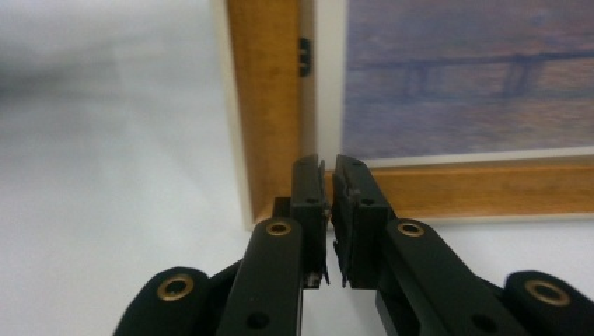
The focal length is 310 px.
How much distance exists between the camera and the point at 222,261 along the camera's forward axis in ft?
0.49

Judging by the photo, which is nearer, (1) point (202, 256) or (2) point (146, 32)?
(1) point (202, 256)

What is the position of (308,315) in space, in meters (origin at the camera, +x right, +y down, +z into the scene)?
(0.006, 0.066, 0.136)

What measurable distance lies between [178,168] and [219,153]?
25 mm

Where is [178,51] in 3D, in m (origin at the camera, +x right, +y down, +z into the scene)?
(-0.089, -0.088, 0.229)

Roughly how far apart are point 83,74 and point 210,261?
16.9 cm

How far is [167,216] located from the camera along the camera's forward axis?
6.30 inches

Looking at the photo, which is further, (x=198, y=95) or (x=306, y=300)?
(x=198, y=95)

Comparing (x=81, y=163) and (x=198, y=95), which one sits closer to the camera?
(x=81, y=163)

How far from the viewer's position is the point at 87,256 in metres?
0.15

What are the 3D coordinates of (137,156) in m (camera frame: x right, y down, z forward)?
(-0.094, -0.007, 0.179)

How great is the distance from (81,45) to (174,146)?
13.0 centimetres

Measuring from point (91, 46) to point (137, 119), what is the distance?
0.295ft

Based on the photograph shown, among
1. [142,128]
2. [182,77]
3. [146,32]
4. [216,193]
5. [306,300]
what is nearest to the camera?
[306,300]

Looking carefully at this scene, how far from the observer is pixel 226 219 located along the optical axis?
0.16m

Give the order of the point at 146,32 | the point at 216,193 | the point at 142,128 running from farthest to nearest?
1. the point at 146,32
2. the point at 142,128
3. the point at 216,193

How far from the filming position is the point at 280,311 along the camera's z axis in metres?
0.05

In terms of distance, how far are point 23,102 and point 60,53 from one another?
0.05 meters

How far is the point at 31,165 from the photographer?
175mm

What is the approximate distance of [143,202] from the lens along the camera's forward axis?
0.16 metres

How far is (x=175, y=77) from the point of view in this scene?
0.702 ft

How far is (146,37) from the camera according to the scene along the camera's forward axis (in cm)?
23.7

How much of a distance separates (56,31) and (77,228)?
179mm
